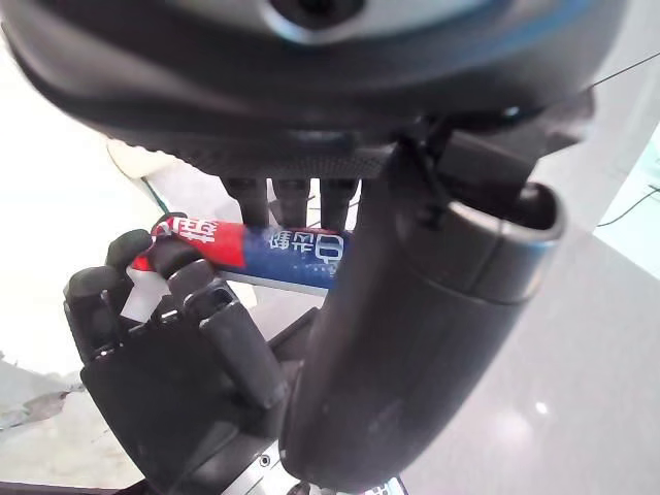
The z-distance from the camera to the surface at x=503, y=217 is 57 millimetres.
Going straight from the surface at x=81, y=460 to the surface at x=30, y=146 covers 413 millimetres.
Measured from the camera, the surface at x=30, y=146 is 417 millimetres away.
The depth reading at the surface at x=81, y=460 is 263 millimetres.
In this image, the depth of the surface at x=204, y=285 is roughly 135 millimetres.
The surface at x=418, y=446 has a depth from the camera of 83 millimetres.
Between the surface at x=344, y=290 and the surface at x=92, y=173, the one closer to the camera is the surface at x=344, y=290.
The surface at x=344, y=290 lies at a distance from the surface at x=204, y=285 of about 83 millimetres.
